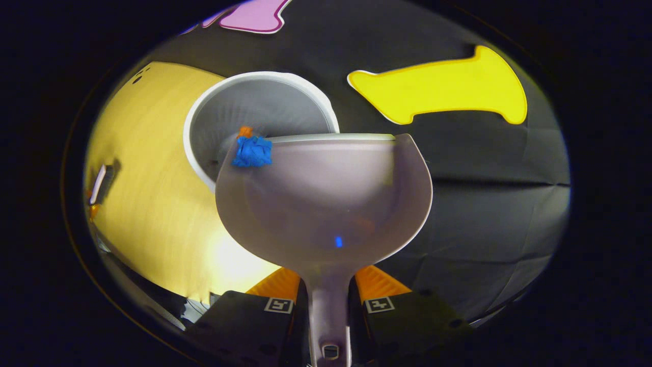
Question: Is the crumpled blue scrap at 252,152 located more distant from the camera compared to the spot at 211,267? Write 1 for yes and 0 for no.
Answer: 0

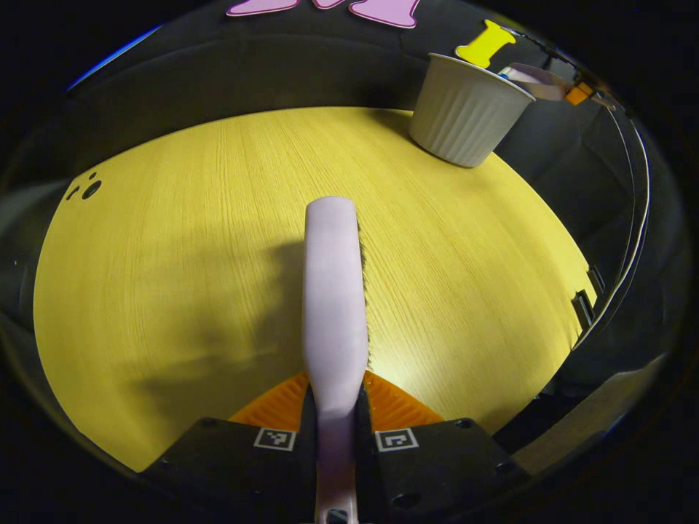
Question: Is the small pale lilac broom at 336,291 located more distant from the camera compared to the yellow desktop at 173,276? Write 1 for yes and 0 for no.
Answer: 0

